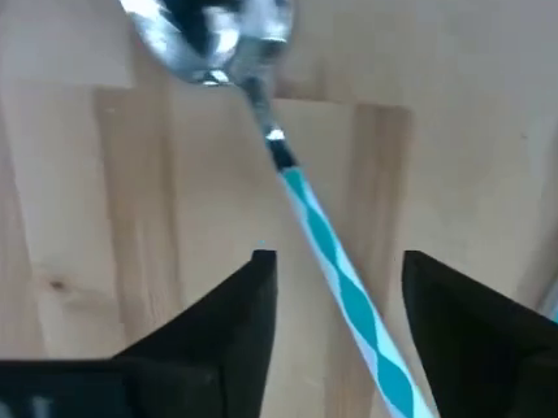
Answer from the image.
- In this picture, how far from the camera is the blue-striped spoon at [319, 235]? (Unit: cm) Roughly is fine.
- The depth is 14 centimetres.
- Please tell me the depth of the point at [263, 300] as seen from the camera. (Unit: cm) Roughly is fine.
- It's about 8 centimetres away.
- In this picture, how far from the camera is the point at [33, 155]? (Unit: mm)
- 148 millimetres, roughly.
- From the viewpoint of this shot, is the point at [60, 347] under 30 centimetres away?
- yep
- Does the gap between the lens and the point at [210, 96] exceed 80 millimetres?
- yep
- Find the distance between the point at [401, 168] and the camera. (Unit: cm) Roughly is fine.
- Somewhere near 14 centimetres.
